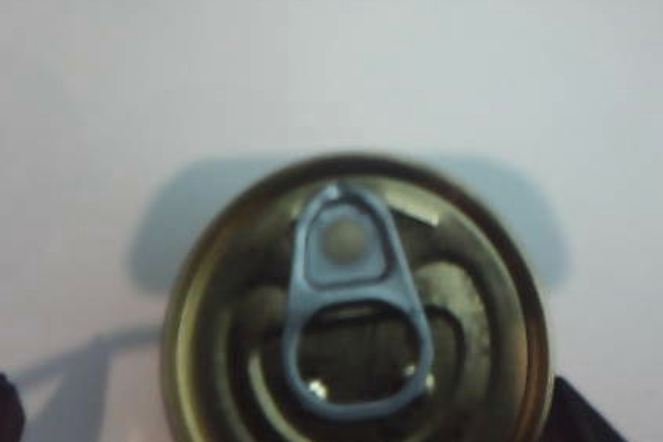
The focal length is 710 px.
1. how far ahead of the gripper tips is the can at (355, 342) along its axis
roughly 8 mm
